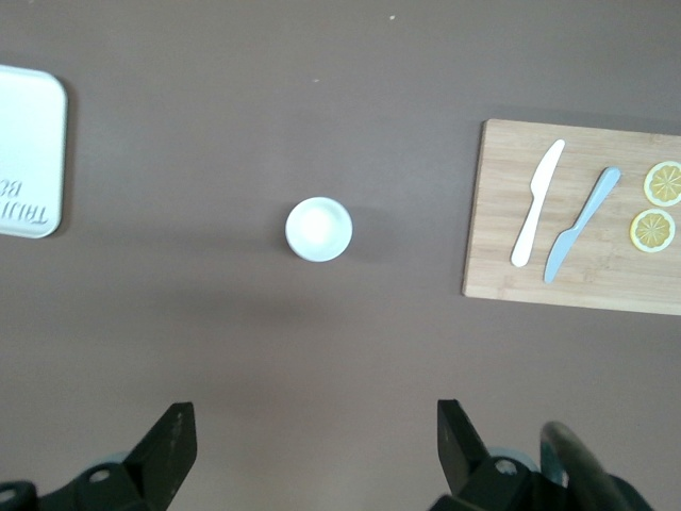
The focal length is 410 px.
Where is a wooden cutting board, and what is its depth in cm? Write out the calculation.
Location: (603, 274)
Edge pixels: (571, 305), (587, 128)
Size in pixels = √((587 − 571)² + (305 − 128)²) = 178 px
Real size ≈ 23.8 cm
Distance = focal length × real size ÷ size in pixels = 410 × 23.8 ÷ 178 = 54.8 cm
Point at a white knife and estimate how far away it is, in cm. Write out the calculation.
Location: (543, 176)
Edge pixels: (515, 265), (554, 142)
Size in pixels = √((554 − 515)² + (265 − 142)²) = 129 px
Real size ≈ 16.9 cm
Distance = focal length × real size ÷ size in pixels = 410 × 16.9 ÷ 129 = 53.7 cm
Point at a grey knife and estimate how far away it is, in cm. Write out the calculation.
Location: (609, 178)
Edge pixels: (543, 275), (615, 167)
Size in pixels = √((615 − 543)² + (275 − 167)²) = 130 px
Real size ≈ 16.9 cm
Distance = focal length × real size ÷ size in pixels = 410 × 16.9 ÷ 130 = 53.3 cm
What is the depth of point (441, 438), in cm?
14.3
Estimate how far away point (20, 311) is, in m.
0.59
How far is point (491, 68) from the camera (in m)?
0.54
